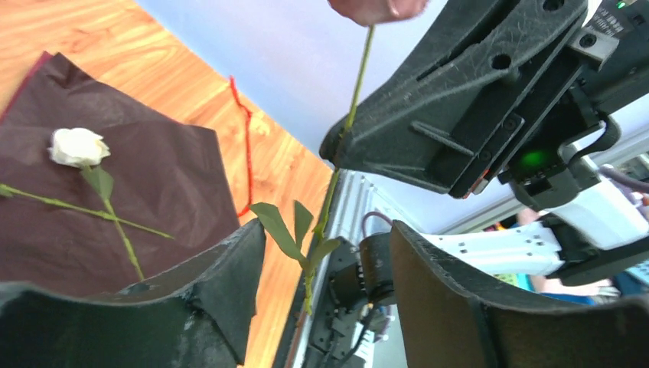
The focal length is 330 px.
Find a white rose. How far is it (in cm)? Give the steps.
Location: (79, 149)
Opposite edges: (79, 128), (79, 167)
Apparent span = 167 - 128 = 39 px
Physical span ~ 4.0 cm
Depth = focal length * physical span / apparent span = 330 * 4.0 / 39 = 33.8 cm
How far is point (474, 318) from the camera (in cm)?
6.3
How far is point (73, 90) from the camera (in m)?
0.384
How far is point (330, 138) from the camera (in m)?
0.120
